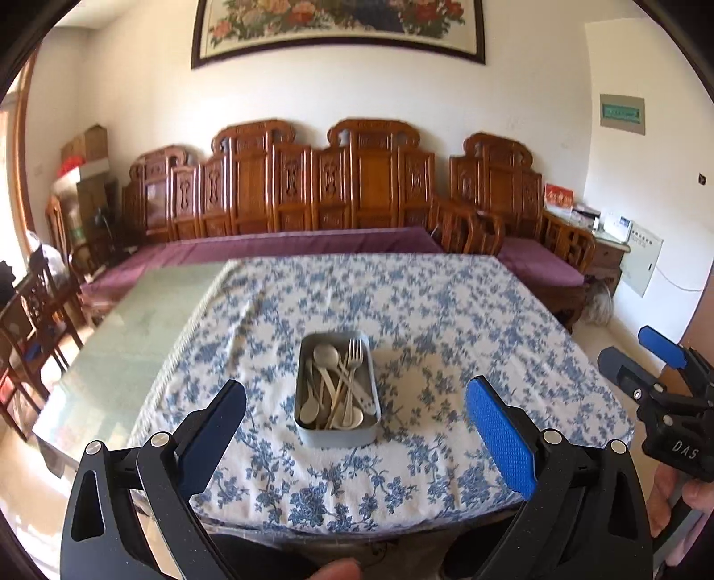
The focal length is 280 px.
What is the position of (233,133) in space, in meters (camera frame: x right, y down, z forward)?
(-0.712, -0.988, 1.250)

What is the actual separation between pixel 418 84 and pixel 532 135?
84.5 cm

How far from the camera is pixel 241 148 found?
1.30 meters

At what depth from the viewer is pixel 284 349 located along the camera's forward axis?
0.54 m

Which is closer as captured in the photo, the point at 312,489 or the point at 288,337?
the point at 312,489

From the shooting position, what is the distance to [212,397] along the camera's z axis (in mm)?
425

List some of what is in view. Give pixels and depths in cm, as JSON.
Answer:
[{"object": "large metal spoon", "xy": [326, 356], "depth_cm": 48.1}, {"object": "blue-flowered tablecloth", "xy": [447, 321], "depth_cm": 62.2}, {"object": "desk", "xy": [130, 330], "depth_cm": 55.8}, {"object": "fork", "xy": [354, 356], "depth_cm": 50.0}, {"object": "utensil tin", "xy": [338, 388], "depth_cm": 43.7}]

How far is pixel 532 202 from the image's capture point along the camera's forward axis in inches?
57.60

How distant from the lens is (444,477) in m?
0.32

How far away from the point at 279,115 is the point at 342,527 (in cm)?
173.9

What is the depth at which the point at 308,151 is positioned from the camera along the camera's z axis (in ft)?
4.41

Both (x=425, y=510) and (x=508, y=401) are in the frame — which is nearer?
(x=425, y=510)

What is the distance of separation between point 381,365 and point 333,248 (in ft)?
2.81

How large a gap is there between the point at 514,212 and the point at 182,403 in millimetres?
1885

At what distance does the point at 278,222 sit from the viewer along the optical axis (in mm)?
1476

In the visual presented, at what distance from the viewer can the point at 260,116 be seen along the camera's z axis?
4.088ft

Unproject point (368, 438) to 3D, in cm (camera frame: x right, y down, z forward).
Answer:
(1.7, 19.1, 35.7)

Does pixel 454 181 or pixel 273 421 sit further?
pixel 454 181
